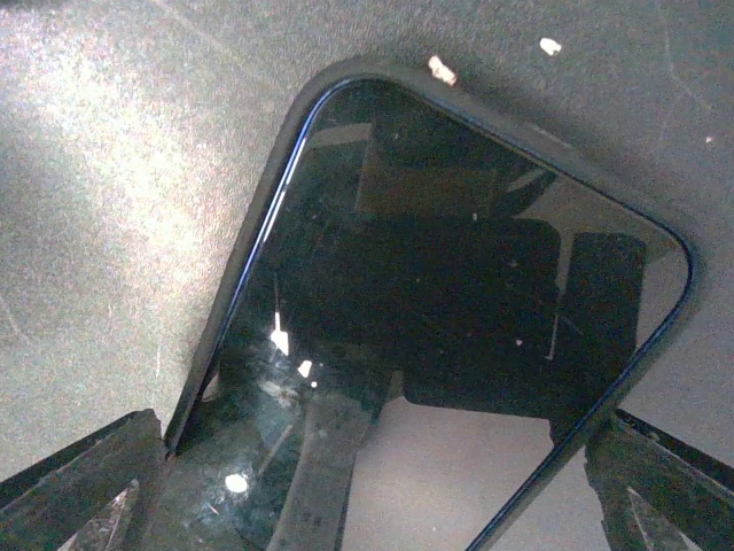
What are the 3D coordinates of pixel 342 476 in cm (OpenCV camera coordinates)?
(-0.5, 4.7, 10.6)

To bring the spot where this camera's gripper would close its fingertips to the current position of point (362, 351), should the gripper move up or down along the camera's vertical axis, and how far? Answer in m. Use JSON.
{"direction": "up", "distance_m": 0.017}

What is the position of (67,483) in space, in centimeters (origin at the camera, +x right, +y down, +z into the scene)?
(-4.4, 3.1, 6.6)

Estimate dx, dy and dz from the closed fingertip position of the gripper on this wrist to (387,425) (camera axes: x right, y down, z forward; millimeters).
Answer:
(3, 0, 6)

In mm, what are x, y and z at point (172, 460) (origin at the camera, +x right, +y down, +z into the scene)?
(-46, 44, 107)

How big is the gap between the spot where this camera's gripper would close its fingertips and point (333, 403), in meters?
0.012

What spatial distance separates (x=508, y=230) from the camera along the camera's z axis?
8.4 cm

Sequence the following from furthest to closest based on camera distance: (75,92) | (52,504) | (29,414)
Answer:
(29,414)
(75,92)
(52,504)

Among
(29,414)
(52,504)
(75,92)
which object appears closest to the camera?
(52,504)

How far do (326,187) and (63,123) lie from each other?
53 mm

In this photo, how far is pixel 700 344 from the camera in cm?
8.9

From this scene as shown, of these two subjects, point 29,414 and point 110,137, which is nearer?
point 110,137

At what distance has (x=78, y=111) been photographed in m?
0.085

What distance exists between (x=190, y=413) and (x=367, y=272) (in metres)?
0.053

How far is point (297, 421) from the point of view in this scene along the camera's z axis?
0.333ft

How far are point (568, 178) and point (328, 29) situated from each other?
0.049m

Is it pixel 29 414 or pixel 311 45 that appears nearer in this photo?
pixel 311 45

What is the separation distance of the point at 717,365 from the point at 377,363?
0.069 metres

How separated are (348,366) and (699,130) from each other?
77 millimetres

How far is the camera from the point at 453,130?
0.079 m

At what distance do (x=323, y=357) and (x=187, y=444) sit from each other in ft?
0.135

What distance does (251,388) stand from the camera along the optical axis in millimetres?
100

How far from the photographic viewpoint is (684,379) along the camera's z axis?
0.092 m

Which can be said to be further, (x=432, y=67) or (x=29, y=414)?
(x=29, y=414)

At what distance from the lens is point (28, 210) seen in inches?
3.72

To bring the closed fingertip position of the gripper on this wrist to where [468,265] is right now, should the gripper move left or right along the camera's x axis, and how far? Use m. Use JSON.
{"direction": "right", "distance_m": 0.018}

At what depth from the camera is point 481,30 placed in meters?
0.073
